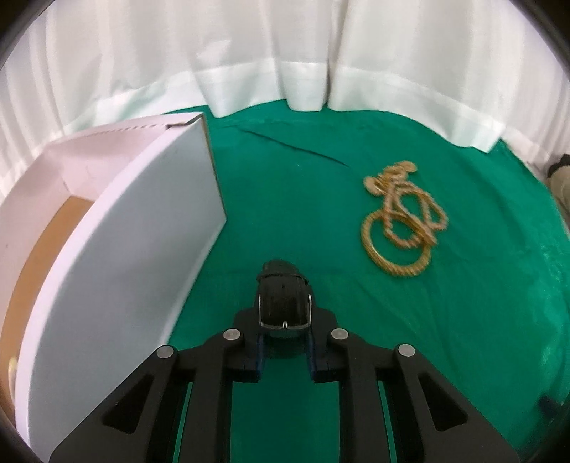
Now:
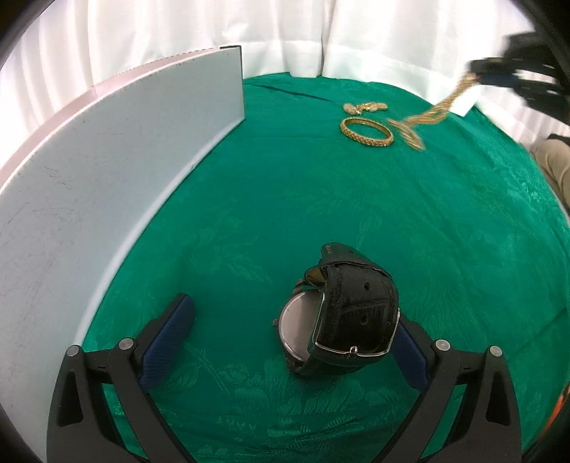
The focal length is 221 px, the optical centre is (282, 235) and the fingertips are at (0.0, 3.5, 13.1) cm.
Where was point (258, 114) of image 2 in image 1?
[247, 207]
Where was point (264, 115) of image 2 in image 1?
[255, 213]
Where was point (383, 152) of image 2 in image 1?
[416, 289]
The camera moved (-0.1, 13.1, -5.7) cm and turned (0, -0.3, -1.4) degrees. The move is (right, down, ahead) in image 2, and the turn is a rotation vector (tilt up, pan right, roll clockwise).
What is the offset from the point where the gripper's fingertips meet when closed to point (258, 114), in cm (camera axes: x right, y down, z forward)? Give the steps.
Match in image 1: (247, 207)
Lens distortion: too large to triangulate
Estimated depth ≈ 25.4 cm
Right of the camera ≈ -3.1 cm
Down from the camera ≈ -15.7 cm
From the fingertips = (right, down, depth) − fingertips = (-3.1, -15.7, 25.4) − (0.0, 3.5, 13.1) = (-3.1, -19.2, 12.3) cm
Would closing now pinch that exact spot? no
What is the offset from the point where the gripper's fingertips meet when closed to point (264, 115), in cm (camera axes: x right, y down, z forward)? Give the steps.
Match in image 1: (255, 213)
Lens distortion: too large to triangulate
Estimated depth ≈ 24.9 cm
Right of the camera ≈ -2.3 cm
Down from the camera ≈ -15.1 cm
From the fingertips = (right, down, depth) − fingertips = (-2.3, -15.1, 24.9) − (0.0, 3.5, 13.1) = (-2.3, -18.6, 11.8) cm
Would closing now pinch that exact spot? no
